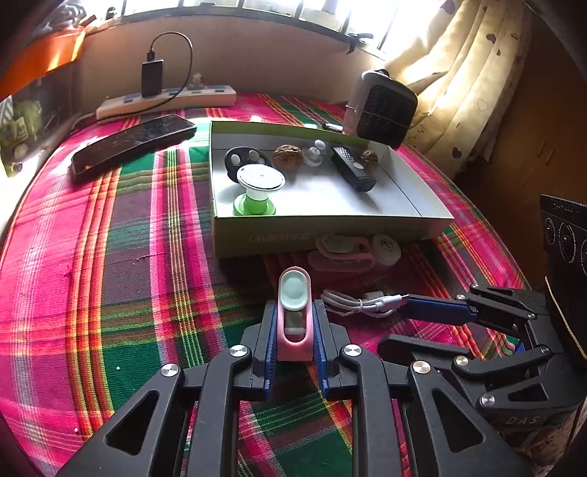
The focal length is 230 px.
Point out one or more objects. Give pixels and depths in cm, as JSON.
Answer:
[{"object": "power strip", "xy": [208, 97], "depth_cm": 30.0}, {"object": "black phone", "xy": [132, 141], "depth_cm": 18.5}]

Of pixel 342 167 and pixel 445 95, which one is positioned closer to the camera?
pixel 342 167

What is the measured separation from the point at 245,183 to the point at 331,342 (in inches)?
4.27

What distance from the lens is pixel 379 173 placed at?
0.939 feet

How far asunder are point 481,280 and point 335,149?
24.8 cm

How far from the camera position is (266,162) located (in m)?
0.195

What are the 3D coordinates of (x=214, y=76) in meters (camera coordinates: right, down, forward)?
(-0.182, -0.397, 0.384)

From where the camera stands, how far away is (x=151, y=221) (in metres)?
0.145

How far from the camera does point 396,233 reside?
18.2 cm

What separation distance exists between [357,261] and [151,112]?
15.07 inches

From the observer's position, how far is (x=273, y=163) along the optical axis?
22.6 cm

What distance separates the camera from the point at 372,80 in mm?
250

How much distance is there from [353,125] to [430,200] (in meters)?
0.169

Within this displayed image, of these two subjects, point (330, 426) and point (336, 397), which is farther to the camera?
point (330, 426)

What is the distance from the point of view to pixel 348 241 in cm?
15.0

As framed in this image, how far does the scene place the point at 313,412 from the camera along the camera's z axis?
97mm

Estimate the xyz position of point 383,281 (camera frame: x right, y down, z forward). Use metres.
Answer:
(0.071, 0.026, 0.167)
